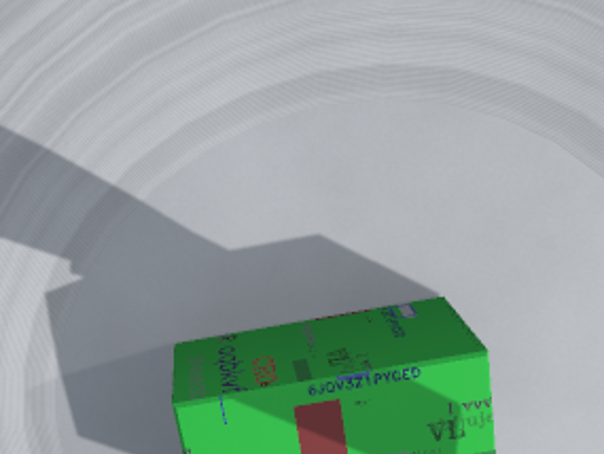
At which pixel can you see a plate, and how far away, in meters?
[333, 172], 0.184 meters

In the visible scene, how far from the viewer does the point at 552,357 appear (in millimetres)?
204

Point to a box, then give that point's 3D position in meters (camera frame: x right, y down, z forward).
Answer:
[335, 427], at (0.007, 0.042, 0.166)

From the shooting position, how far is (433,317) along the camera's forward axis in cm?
18.4

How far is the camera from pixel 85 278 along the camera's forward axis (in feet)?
0.599

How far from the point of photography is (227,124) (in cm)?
17.6

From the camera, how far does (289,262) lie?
188mm
